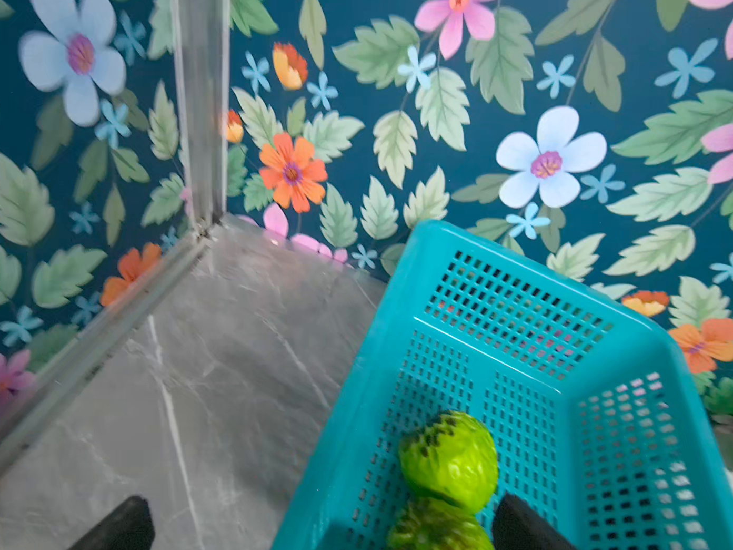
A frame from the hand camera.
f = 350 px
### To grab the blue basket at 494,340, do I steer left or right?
Right

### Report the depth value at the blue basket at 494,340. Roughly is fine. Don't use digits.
Forty centimetres

